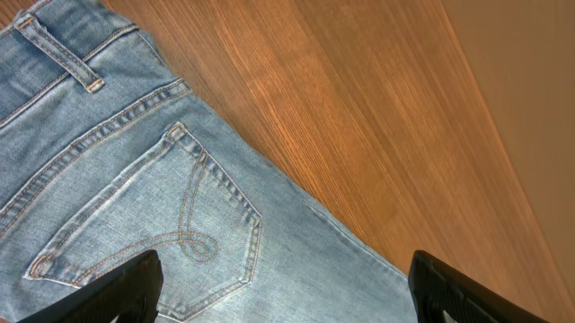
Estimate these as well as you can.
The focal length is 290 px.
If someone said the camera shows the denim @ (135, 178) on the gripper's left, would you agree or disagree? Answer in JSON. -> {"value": "agree"}
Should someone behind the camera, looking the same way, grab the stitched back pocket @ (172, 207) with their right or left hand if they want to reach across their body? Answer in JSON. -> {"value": "right"}
